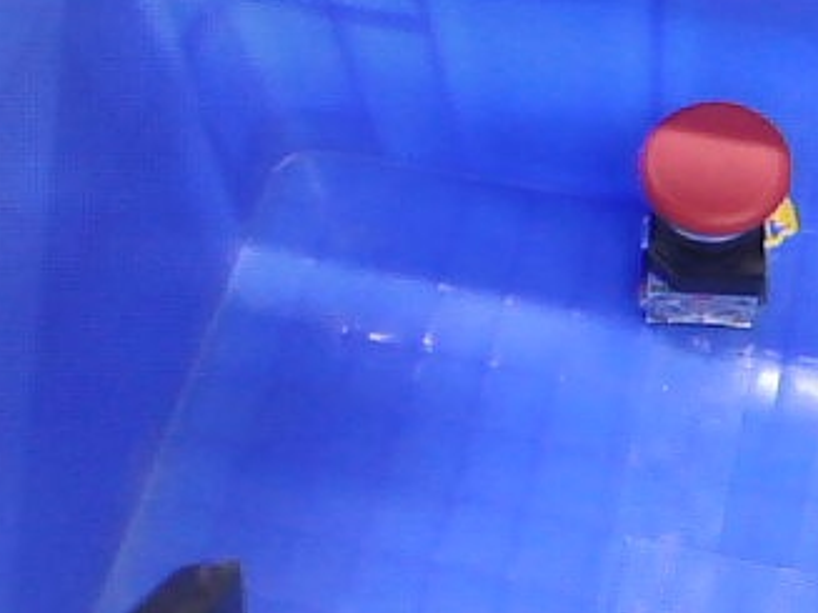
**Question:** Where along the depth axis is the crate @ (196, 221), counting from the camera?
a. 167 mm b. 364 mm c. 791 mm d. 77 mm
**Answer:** b

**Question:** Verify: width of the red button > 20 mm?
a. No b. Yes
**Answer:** b

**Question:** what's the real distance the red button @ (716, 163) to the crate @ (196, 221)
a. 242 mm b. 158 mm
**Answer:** b

